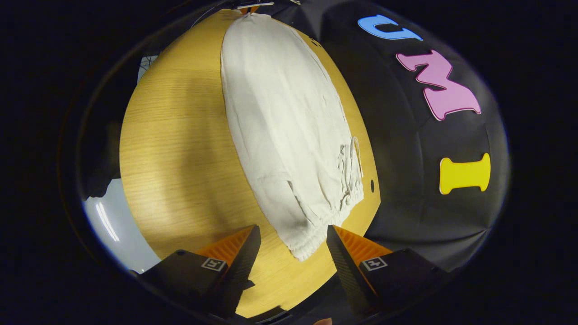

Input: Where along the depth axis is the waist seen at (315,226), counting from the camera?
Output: 20.3 cm
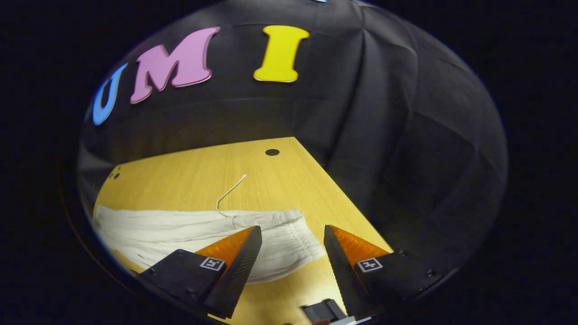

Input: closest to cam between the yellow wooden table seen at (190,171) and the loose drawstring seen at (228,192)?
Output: the loose drawstring
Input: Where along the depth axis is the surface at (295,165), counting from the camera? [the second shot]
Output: 51.6 cm
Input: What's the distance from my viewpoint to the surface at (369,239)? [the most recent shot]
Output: 25.0 cm
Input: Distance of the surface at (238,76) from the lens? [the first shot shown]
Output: 14.3 cm
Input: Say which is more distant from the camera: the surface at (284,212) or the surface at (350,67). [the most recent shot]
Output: the surface at (350,67)
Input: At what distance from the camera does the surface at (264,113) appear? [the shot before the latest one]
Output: 16.7 cm
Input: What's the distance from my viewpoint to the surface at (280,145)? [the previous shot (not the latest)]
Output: 18.1 cm
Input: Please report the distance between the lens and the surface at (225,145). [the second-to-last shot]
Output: 13.2 cm
